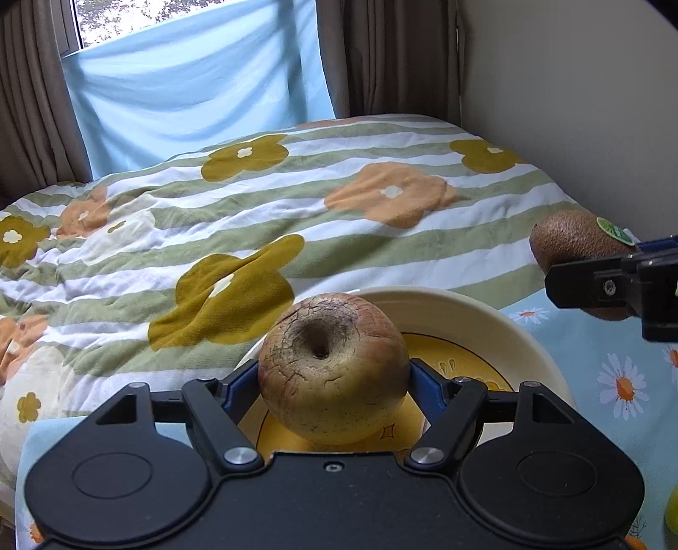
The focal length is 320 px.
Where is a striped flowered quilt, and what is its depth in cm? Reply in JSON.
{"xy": [296, 203], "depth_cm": 67.7}
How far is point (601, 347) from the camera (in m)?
0.19
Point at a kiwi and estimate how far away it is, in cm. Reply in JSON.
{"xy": [571, 245], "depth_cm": 10.1}
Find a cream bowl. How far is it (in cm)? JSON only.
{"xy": [500, 321], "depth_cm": 17.5}
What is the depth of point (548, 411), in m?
0.08
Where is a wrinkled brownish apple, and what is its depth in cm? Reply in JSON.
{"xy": [333, 366], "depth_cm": 11.9}
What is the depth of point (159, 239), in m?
0.65
